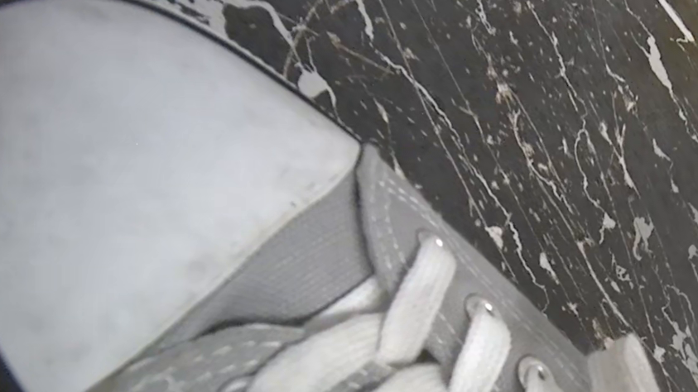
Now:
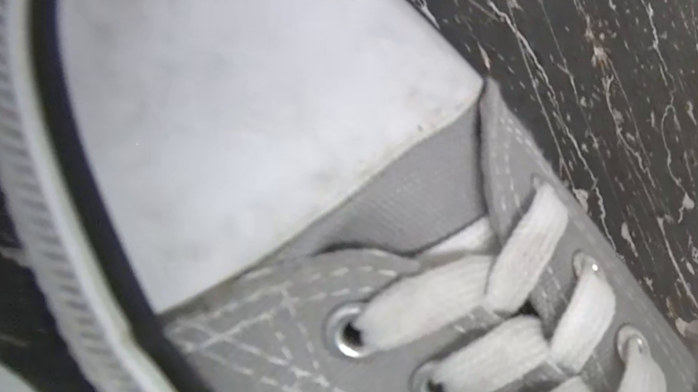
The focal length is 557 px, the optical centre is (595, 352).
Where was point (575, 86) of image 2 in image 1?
[481, 126]
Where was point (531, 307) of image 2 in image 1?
[428, 354]
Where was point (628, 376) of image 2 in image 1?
out of view
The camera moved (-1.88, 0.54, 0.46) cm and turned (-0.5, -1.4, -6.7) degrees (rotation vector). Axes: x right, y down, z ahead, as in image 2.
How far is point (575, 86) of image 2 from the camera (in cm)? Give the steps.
Match in image 1: (481, 126)
Lens distortion: small, but non-square pixels can throw off triangulation
Depth ≈ 18.3 cm
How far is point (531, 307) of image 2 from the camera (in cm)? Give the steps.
Match in image 1: (428, 354)
Lens distortion: small
With the camera's turn undone = (428, 354) rotated by (0.5, 1.4, 6.7) degrees = (444, 331)
Disparity in x = 444 - 531 = -87 px
Pixels from centre = 444 - 595 = -151 px
Depth = (focal length * move right - pixels from centre * move ahead) / disparity = (557 * (-1.88) - (-151) * 0.46) / (-87) = (-1047.16 - (-69.46)) / (-87) = -977.7 / (-87) = 11.2 cm
